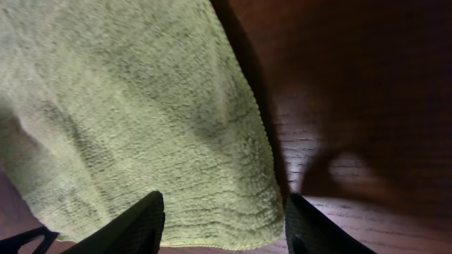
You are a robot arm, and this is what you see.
Input: Distance of the cloth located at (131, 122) from the gripper fingertips?
Output: Approx. 2.9 inches.
